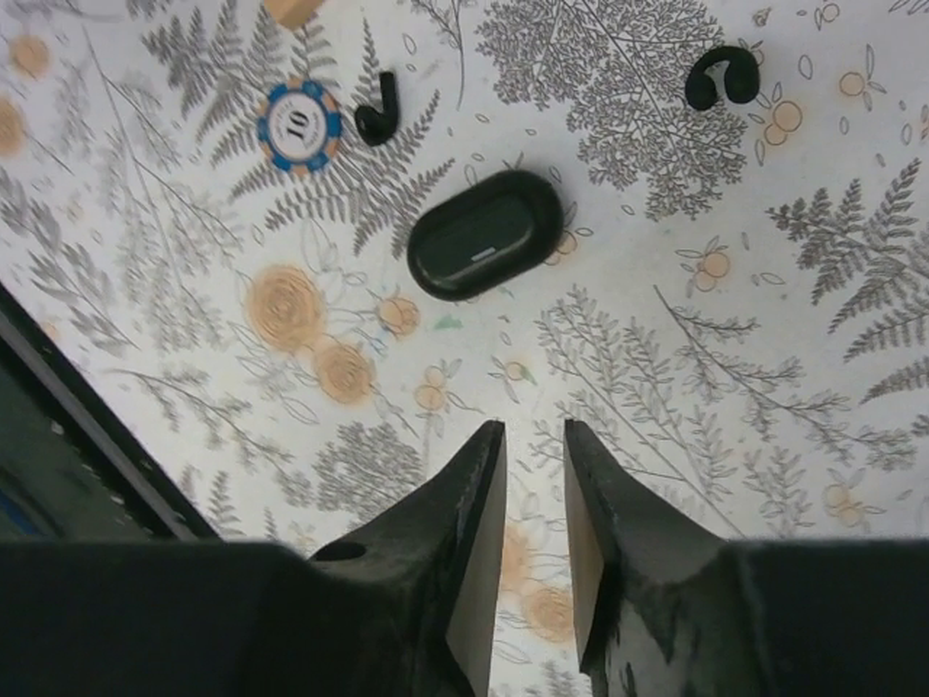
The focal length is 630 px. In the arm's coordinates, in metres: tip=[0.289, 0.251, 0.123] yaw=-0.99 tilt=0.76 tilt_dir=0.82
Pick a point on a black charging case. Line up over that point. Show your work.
Black charging case: pixel (486, 235)
Spot straight below the gripper: (599, 358)
Gap right in the image ≈ -0.040 m
Gap up in the image ≈ 0.050 m
Image right, in the arm's axes = (cos(yaw), sin(yaw)) = (cos(-0.99), sin(-0.99)) = (0.549, -0.836)
Image up, in the arm's axes = (-sin(yaw), cos(yaw)) = (0.836, 0.549)
Move = gap right * image right + gap up * image up = -0.040 * (0.549, -0.836) + 0.050 * (0.836, 0.549) = (0.020, 0.061) m
New position = tip + move = (0.289, 0.251) + (0.020, 0.061) = (0.309, 0.312) m
Length of the move = sqrt(0.020^2 + 0.061^2) = 0.064 m
Already lined up (within 0.02 m)? 0.064 >= 0.02, so no
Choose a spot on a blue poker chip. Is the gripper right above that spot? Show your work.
Blue poker chip: pixel (298, 115)
Spot straight below the gripper: (599, 358)
Gap right in the image ≈ -0.131 m
Gap up in the image ≈ 0.104 m
Image right, in the arm's axes = (cos(yaw), sin(yaw)) = (cos(-0.99), sin(-0.99)) = (0.549, -0.836)
Image up, in the arm's axes = (-sin(yaw), cos(yaw)) = (0.836, 0.549)
Move = gap right * image right + gap up * image up = -0.131 * (0.549, -0.836) + 0.104 * (0.836, 0.549) = (0.015, 0.167) m
New position = tip + move = (0.289, 0.251) + (0.015, 0.167) = (0.304, 0.418) m
Length of the move = sqrt(0.015^2 + 0.167^2) = 0.168 m
Lined up (within 0.02 m)? 0.168 >= 0.02, so no
